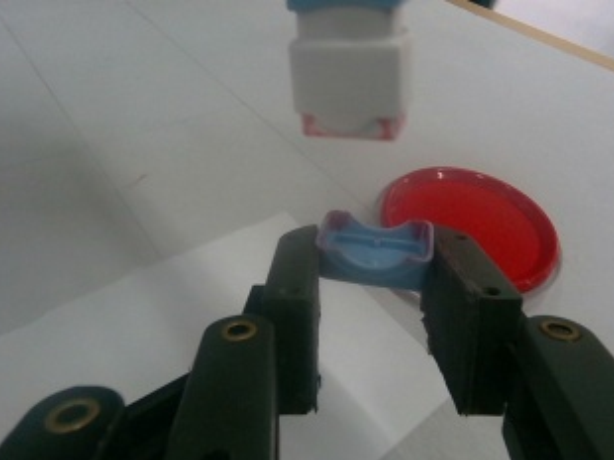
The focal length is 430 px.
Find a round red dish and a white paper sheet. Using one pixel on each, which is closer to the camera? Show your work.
Round red dish: pixel (462, 199), depth ≈ 19.6 cm
White paper sheet: pixel (117, 340), depth ≈ 14.4 cm
Compare the depths: 14.4 < 19.6
Closer: white paper sheet
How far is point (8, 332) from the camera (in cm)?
14.3
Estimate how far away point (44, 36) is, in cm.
30.1
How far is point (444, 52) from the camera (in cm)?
35.1
